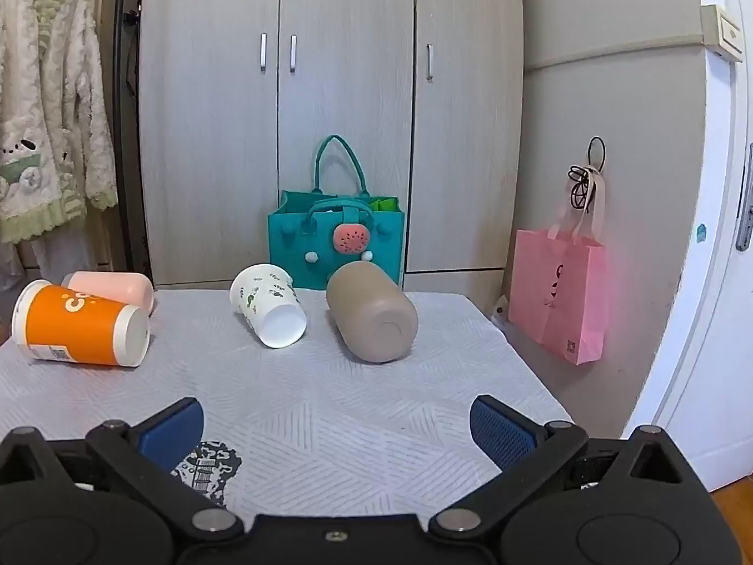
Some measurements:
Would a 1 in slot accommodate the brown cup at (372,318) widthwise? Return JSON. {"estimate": false}
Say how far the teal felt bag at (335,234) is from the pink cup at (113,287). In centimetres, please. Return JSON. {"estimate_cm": 50.6}
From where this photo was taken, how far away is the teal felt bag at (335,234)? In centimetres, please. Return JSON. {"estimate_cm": 85.0}
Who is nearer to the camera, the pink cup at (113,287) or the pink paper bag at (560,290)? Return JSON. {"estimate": "pink cup"}
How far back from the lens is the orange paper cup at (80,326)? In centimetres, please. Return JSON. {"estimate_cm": 33.9}
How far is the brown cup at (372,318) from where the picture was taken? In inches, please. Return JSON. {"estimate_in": 14.9}
